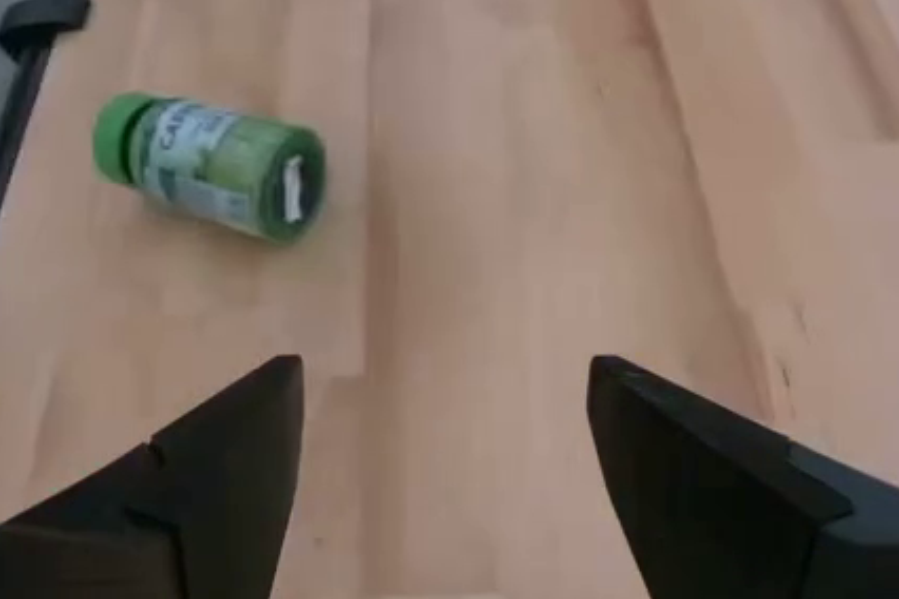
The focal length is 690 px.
Input: What's the spacing between the jaw tips and the green medicine bottle seen at (x=228, y=165)? Report lengths in centimetres. A rough figure will do. Format: JSON
Output: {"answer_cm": 19}
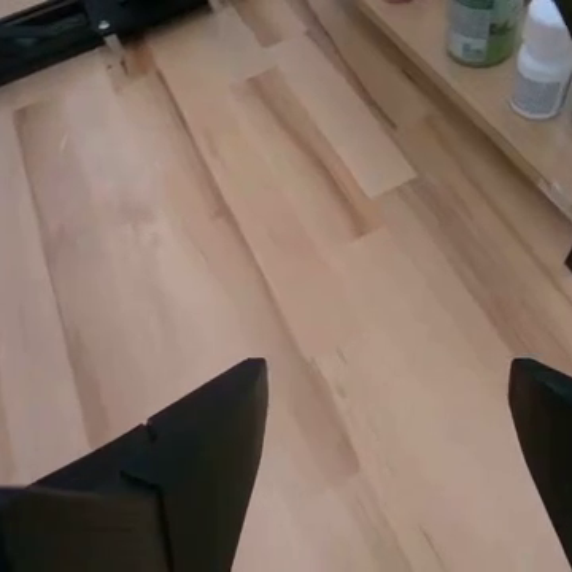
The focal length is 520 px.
Input: What's the spacing between the jaw tips and the green bottle seen at (x=488, y=46)? Report lengths in centimetres. A rough figure will do. Format: JSON
Output: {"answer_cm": 32}
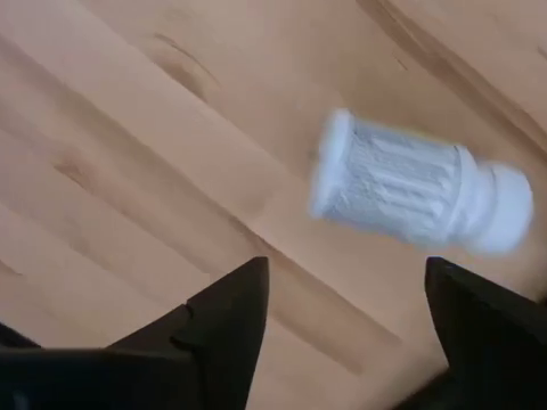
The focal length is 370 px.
Input: What's the spacing between the jaw tips and the small white bottle seen at (x=403, y=186)? Report lengths in centimetres. A rough figure will do. Format: JSON
Output: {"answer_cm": 6}
